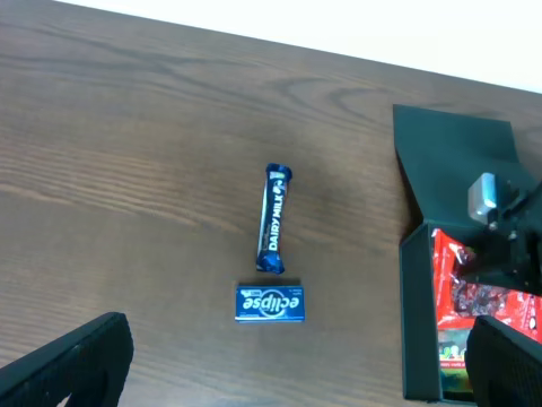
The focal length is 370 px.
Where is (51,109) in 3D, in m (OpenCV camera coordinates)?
(-0.308, -0.133, 0.536)

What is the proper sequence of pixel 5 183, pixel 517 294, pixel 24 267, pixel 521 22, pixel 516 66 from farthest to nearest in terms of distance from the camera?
pixel 516 66, pixel 521 22, pixel 5 183, pixel 24 267, pixel 517 294

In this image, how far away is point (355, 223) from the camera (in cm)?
48.3

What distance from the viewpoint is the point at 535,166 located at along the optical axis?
541 mm

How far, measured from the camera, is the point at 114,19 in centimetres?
62.1

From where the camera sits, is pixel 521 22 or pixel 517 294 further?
pixel 521 22

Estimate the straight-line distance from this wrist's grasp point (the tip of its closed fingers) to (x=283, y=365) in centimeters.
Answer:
34.2

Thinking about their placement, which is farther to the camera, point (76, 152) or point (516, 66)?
point (516, 66)

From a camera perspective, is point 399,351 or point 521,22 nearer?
point 399,351

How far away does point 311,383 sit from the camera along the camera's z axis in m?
0.398

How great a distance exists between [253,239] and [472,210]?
25.7 cm

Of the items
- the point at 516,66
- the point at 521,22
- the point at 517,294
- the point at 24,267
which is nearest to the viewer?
the point at 517,294

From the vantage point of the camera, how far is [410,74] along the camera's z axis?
2.003 feet

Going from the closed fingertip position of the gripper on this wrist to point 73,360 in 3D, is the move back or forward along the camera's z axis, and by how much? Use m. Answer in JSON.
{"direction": "back", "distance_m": 0.020}

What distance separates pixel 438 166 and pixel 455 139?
0.087m

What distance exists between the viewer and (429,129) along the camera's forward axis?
557mm

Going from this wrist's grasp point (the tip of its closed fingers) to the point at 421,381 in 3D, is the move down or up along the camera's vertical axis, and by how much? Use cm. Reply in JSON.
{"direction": "down", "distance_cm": 14.7}

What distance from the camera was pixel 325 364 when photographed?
406 millimetres

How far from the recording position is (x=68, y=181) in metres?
0.488

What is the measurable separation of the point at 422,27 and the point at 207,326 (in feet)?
1.771

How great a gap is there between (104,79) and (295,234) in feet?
1.219

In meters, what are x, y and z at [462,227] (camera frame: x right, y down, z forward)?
(0.217, 0.028, 0.400)

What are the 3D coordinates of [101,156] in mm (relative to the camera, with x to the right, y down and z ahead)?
(-227, -63, 507)

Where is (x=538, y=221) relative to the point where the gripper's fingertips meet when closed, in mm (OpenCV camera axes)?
(233, -18, 214)

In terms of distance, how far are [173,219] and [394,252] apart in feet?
0.941

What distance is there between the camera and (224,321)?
1.383 ft

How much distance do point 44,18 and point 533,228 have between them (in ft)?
2.435
